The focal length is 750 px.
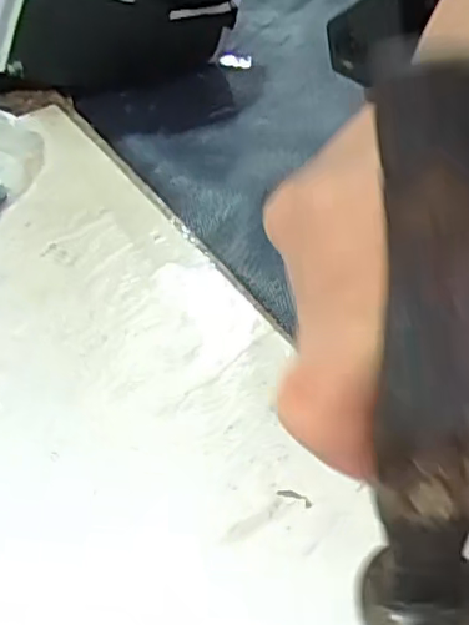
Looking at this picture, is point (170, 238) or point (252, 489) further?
point (170, 238)

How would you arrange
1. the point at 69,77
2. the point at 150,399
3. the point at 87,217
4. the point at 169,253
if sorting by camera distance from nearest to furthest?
the point at 150,399, the point at 169,253, the point at 87,217, the point at 69,77

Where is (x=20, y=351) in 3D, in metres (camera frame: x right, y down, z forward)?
(-0.086, 0.016, 0.302)

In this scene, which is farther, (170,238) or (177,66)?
(177,66)

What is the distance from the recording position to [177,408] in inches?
10.51

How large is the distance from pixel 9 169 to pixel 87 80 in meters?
0.108

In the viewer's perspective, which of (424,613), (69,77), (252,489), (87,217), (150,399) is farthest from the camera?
(69,77)

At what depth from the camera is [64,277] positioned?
34.0cm

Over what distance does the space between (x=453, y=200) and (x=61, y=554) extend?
0.166m

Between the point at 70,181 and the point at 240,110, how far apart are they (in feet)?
0.391

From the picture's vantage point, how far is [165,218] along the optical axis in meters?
0.360

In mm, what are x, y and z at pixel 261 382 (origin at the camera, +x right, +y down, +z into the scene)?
(10, 26, 272)

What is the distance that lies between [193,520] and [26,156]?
26.4 cm

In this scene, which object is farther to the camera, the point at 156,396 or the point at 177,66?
the point at 177,66

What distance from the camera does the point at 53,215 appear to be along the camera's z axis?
0.376m

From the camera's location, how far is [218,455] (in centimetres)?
24.9

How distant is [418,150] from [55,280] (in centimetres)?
24.8

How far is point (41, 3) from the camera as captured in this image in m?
0.469

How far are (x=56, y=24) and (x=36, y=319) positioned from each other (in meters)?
0.235

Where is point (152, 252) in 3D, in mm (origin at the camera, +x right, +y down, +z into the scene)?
(-36, -26, 336)

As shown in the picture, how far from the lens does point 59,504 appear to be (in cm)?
24.1

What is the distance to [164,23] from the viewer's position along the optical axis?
473mm

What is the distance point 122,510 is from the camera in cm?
23.6
